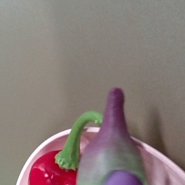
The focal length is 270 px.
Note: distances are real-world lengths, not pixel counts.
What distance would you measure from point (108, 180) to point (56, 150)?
0.085 metres

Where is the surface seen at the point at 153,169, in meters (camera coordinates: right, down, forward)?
(0.037, 0.046, 0.158)

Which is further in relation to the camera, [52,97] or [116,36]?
[52,97]

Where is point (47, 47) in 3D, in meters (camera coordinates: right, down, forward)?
(-0.037, -0.037, 0.241)

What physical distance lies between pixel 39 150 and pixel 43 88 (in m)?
0.061

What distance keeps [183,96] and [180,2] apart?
0.182ft

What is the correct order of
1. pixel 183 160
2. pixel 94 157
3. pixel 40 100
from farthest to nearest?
pixel 40 100
pixel 183 160
pixel 94 157

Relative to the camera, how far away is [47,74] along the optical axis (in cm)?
24.1

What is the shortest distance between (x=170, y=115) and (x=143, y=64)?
0.125 feet

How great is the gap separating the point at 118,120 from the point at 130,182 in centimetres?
3.0

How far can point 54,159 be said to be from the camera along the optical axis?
181mm

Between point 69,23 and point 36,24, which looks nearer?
point 69,23

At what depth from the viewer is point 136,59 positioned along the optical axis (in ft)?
0.592

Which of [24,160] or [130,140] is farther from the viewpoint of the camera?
[24,160]

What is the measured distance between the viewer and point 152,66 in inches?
6.78

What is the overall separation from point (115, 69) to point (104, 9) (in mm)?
44

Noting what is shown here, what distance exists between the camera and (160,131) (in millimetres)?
166

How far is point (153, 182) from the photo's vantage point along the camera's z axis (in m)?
0.162

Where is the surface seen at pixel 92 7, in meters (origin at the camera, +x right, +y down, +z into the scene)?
(0.001, -0.062, 0.207)

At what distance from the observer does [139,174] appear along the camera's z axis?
0.125 m

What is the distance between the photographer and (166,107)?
0.539 feet

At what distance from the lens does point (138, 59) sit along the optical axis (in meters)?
0.179

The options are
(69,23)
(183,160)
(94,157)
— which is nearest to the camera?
(94,157)
